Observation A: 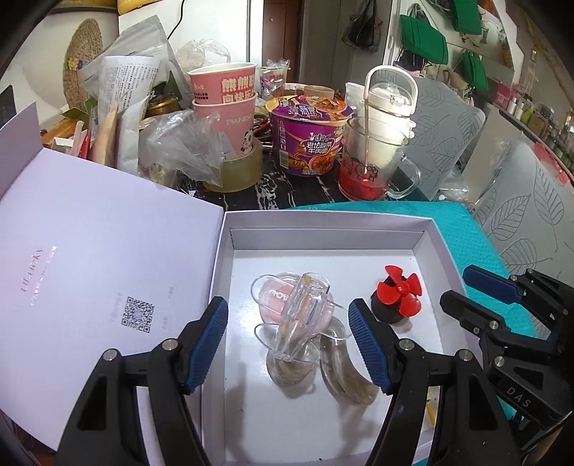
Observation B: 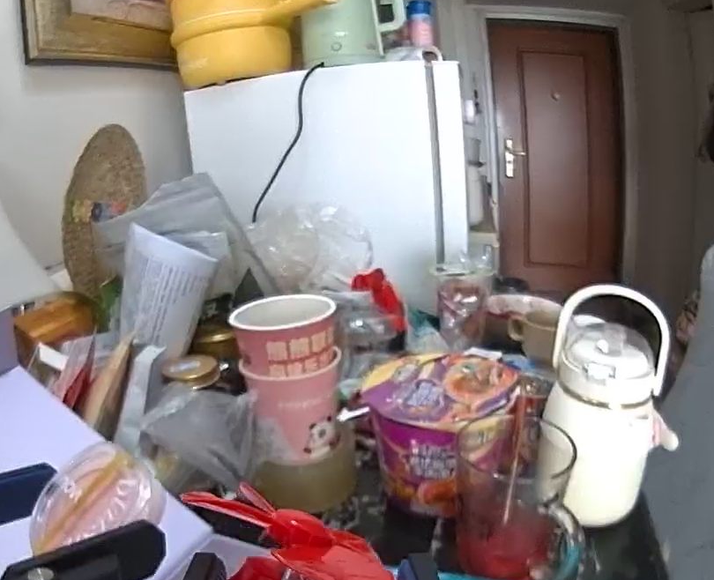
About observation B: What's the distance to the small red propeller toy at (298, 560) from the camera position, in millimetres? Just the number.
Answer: 95
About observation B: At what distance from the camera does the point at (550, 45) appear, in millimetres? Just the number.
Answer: 3370
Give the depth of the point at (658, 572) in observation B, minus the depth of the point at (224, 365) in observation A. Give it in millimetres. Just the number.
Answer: 188
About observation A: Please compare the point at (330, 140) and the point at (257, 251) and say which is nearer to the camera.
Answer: point at (257, 251)
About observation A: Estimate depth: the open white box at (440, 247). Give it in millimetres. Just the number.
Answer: 190
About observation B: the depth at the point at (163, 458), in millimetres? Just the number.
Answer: 414
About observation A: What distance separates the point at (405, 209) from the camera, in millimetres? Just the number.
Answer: 281
